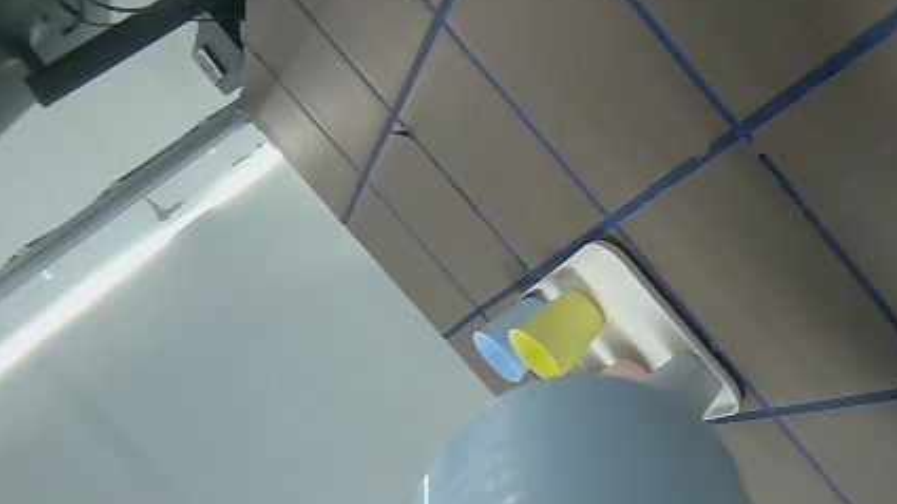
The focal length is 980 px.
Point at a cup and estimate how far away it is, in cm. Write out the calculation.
Position in the image: (558, 334)
Endpoints: (526, 363), (590, 299)
Apparent size = √((590 − 526)² + (363 − 299)²) = 91 px
True size ≈ 9.9 cm
Distance = focal length × true size ÷ apparent size = 980 × 9.9 ÷ 91 = 106.6 cm
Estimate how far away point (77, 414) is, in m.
2.51
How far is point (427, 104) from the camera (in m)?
1.03
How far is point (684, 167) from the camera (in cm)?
76.8
